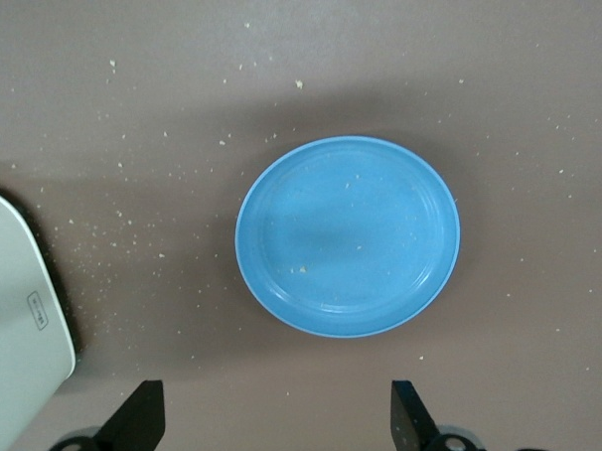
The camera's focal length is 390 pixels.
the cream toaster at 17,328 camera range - 0.33 m.
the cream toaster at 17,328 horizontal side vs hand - Left.
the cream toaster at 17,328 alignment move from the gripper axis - 0.24 m to the left, then 0.03 m down.
